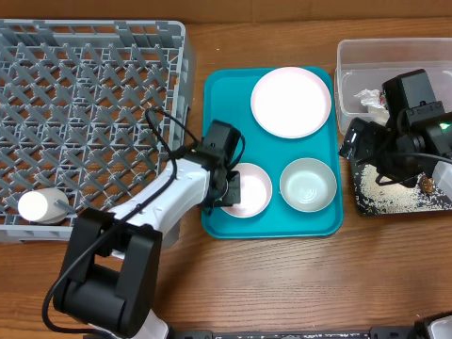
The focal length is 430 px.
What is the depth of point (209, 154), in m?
0.656
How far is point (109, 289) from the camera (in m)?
0.462
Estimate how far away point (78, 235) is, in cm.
45.9
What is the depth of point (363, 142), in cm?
67.9
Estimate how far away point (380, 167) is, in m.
0.681
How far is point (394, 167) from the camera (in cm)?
65.7
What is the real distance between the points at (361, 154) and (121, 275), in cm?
40.2
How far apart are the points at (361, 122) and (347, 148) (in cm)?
4.8
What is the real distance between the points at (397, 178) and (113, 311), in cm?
46.6
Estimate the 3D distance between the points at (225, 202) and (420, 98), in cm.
40.4
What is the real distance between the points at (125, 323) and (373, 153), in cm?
43.7
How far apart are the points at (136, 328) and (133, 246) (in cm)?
9.8
